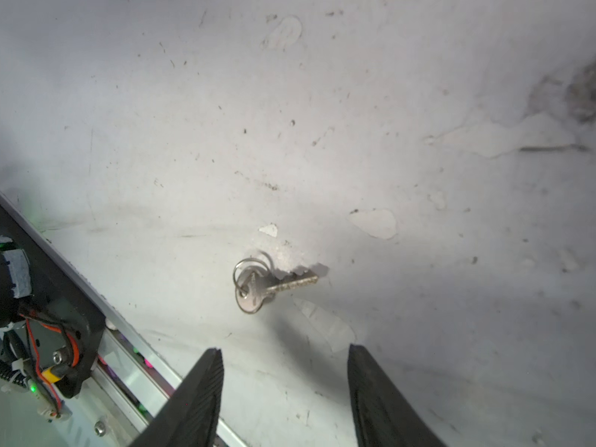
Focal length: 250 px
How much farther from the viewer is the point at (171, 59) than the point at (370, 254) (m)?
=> 0.025 meters
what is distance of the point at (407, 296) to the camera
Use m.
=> 0.099 meters
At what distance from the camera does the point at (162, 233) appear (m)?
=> 0.139 meters
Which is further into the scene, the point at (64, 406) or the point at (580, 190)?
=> The point at (64, 406)
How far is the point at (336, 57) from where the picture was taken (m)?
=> 0.100 meters
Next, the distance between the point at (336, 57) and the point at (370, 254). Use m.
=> 0.075 meters
